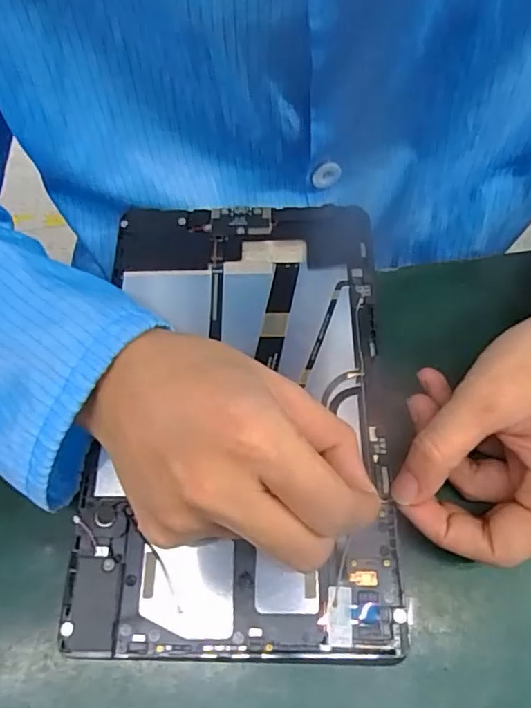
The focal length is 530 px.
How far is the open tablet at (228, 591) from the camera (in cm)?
27.8
